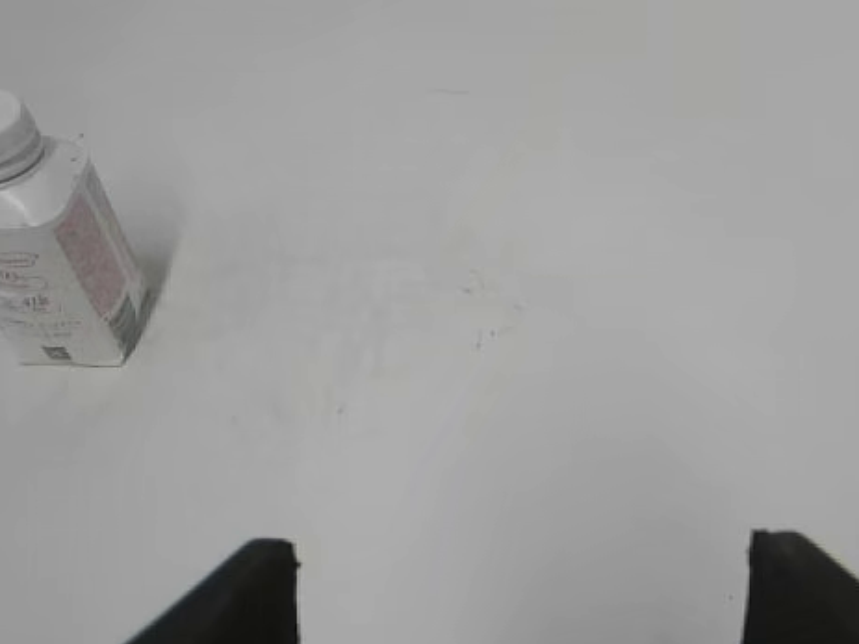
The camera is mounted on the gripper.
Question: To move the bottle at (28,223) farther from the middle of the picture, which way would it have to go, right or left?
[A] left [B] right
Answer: [A] left

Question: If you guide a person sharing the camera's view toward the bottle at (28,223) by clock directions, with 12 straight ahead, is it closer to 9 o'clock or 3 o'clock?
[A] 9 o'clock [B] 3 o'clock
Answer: [A] 9 o'clock

